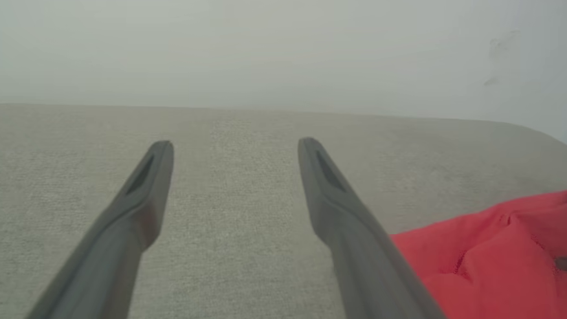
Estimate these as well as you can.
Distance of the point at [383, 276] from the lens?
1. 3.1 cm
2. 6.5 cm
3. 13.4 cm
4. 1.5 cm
2. 6.5 cm
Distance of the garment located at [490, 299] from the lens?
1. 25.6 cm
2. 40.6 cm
1. 25.6 cm
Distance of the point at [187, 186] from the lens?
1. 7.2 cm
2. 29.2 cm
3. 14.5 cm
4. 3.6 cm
2. 29.2 cm
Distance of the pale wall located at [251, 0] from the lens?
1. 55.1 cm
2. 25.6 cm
1. 55.1 cm
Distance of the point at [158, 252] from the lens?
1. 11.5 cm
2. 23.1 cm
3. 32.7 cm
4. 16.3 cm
2. 23.1 cm
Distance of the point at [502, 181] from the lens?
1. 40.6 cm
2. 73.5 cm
1. 40.6 cm
